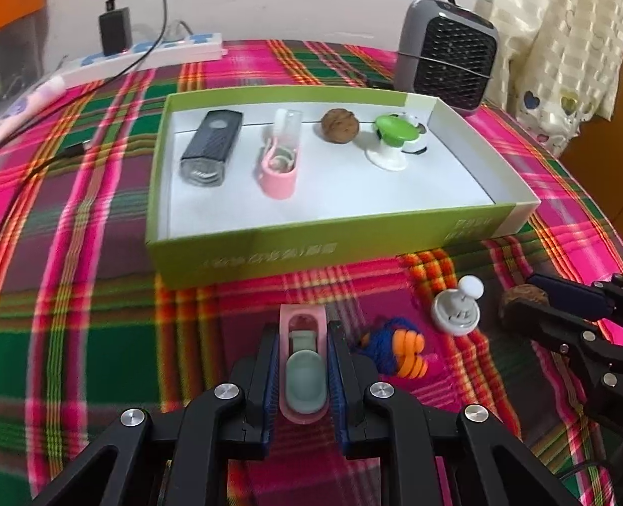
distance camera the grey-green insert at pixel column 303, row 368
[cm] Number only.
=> 10.3
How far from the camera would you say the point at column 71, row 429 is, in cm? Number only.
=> 8.6
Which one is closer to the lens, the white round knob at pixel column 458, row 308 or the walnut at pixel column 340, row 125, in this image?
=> white round knob
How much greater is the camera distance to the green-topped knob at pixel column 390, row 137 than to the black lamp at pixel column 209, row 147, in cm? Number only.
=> 3.4
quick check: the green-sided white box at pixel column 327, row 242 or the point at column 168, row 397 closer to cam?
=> point at column 168, row 397
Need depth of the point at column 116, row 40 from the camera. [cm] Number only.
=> 27.9
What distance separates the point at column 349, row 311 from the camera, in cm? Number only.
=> 14.4
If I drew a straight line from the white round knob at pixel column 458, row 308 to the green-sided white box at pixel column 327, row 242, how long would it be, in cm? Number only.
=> 6.9
